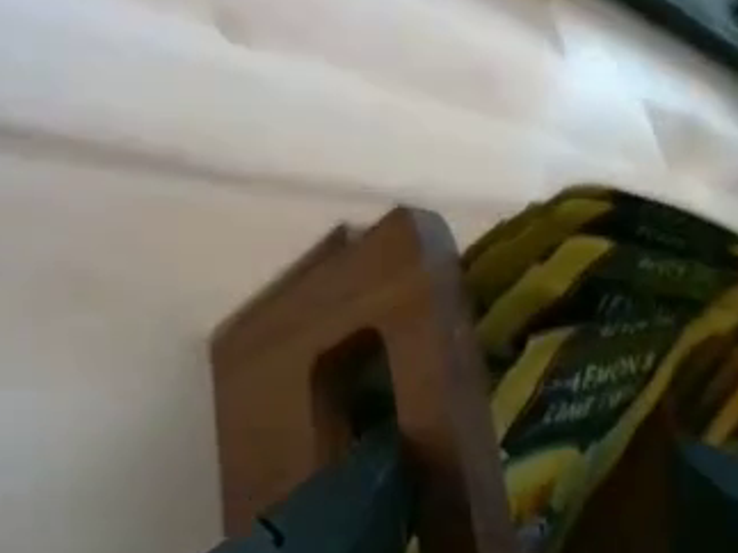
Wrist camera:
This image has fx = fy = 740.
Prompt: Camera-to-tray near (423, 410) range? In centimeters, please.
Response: approximately 9.8 centimeters

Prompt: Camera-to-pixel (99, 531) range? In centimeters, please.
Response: approximately 12.8 centimeters

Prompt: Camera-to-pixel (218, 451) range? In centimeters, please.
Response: approximately 14.6 centimeters

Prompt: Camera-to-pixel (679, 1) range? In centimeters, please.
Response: approximately 38.4 centimeters

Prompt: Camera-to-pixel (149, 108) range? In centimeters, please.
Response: approximately 17.2 centimeters

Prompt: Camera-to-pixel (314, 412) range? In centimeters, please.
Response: approximately 12.2 centimeters

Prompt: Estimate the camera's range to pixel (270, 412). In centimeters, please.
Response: approximately 13.2 centimeters

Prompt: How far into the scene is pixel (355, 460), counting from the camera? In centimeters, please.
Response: approximately 9.3 centimeters

